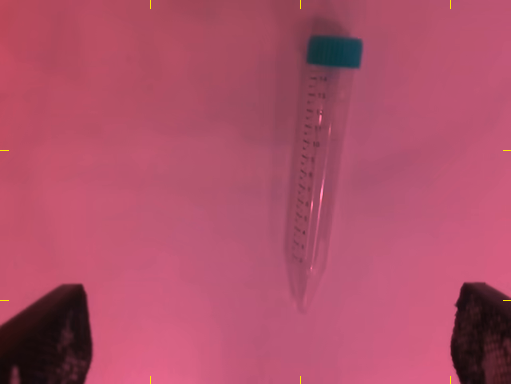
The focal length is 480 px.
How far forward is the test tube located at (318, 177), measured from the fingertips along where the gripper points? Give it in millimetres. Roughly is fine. 102
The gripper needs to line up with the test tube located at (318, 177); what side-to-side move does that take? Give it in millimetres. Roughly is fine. 28 to the right
